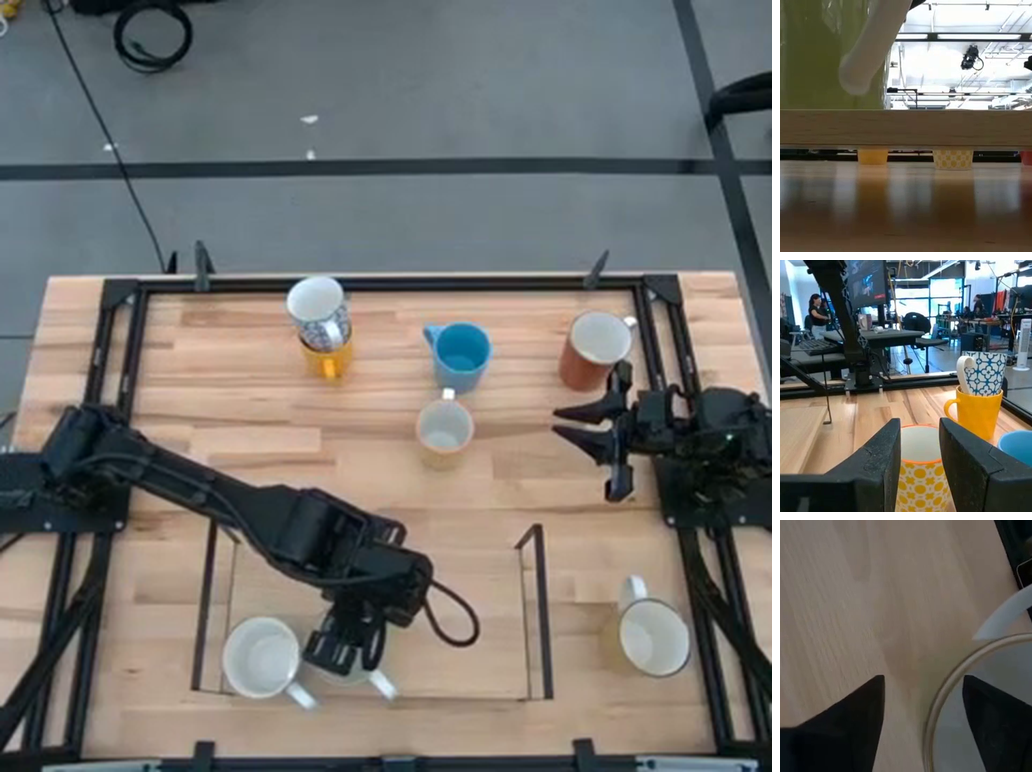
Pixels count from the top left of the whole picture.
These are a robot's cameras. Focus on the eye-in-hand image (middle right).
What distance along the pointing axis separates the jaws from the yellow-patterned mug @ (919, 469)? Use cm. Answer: 9.2 cm
